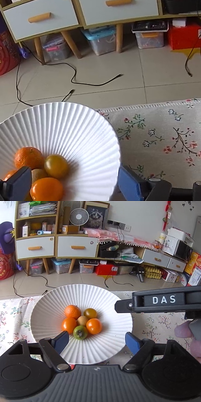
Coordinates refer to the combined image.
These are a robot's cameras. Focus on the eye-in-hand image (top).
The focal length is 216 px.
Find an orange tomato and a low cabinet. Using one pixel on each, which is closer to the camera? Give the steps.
Orange tomato: at (47, 192), depth ≈ 21.6 cm
Low cabinet: at (105, 2), depth ≈ 87.1 cm
Depths: 21.6 < 87.1
Closer: orange tomato
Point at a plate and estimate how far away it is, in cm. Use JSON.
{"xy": [76, 126], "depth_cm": 27.5}
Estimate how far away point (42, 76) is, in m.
1.131
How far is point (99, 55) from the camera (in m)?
1.119
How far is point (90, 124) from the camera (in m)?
0.262
